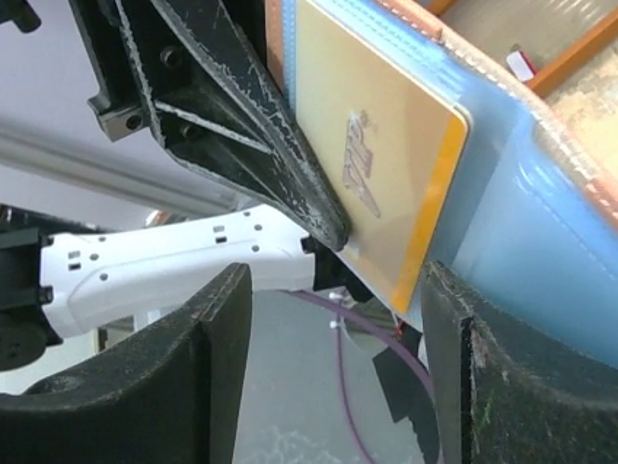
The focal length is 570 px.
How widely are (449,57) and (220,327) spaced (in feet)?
0.219

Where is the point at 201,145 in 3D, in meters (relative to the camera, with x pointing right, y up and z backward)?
(-0.038, 0.031, -0.204)

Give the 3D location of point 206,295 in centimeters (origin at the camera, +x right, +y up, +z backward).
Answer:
(-2.1, -1.3, -11.7)

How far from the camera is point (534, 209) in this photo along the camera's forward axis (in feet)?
0.342

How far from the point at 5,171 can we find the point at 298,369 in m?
0.409

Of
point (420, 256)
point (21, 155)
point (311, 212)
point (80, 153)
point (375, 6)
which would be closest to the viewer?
point (375, 6)

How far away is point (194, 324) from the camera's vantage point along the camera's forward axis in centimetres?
10.0

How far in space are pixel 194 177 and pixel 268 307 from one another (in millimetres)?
212

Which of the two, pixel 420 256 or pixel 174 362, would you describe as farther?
pixel 420 256

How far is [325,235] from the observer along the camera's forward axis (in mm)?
176

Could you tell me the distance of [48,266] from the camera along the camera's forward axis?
0.413 meters

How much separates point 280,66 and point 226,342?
0.082 metres

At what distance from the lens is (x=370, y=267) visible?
177mm

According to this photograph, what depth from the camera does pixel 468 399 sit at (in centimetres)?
9.2

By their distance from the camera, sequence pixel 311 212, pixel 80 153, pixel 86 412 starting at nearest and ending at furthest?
pixel 86 412, pixel 311 212, pixel 80 153

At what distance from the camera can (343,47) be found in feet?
0.424

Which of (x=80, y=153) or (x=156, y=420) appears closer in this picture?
(x=156, y=420)

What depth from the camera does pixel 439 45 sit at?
108mm

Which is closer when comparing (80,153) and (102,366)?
(102,366)

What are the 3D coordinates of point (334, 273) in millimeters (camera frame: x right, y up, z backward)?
(21, -33, -458)

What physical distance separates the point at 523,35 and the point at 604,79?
0.320 feet

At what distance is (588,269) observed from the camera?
0.318 feet

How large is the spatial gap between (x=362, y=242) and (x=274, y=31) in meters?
0.066
